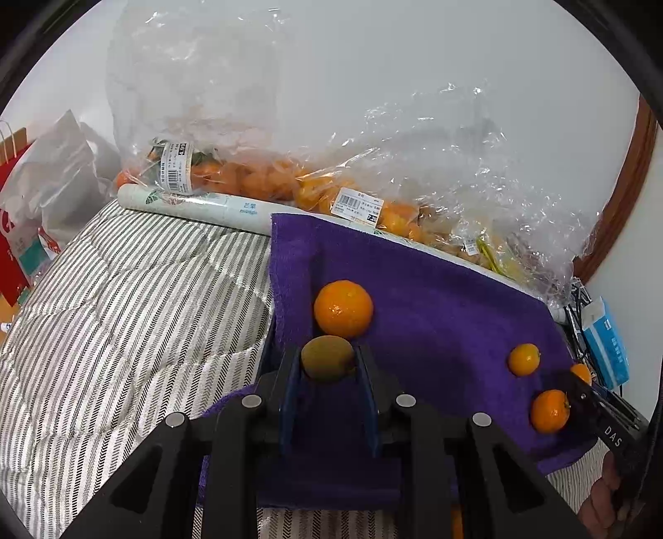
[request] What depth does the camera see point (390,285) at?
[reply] Around 0.23 m.
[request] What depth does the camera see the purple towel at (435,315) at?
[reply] Around 0.22 m.
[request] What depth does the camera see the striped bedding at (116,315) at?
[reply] Around 0.14 m.
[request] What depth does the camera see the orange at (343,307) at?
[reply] Around 0.16 m.
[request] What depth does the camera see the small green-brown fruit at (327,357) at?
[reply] Around 0.11 m.
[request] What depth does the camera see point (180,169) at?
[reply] Around 0.19 m.
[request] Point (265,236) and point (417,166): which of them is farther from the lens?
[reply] Point (417,166).
